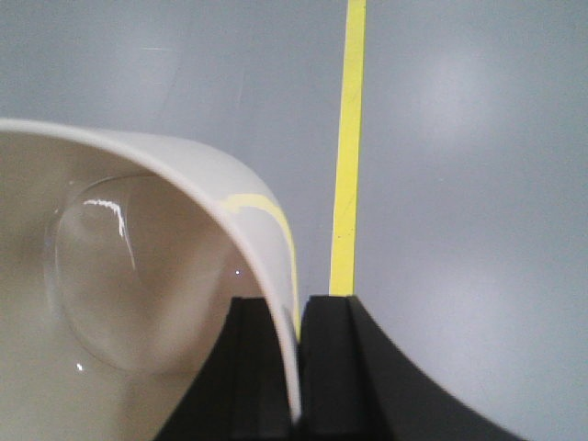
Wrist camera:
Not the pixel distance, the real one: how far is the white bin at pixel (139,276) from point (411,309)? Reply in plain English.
The Euclidean distance from the white bin at pixel (139,276) to point (411,309) measures 0.972m.
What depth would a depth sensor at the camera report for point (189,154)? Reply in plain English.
The range from the camera to point (189,154) is 0.113m.
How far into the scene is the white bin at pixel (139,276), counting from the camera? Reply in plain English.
As far as I can tell, the white bin at pixel (139,276) is 0.209m from the camera.
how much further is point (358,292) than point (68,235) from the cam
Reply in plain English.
Measured from the camera, point (358,292) sits behind point (68,235) by 0.932m.
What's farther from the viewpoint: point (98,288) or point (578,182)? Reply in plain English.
Checking point (98,288) against point (578,182), the farther from the camera turns out to be point (578,182).
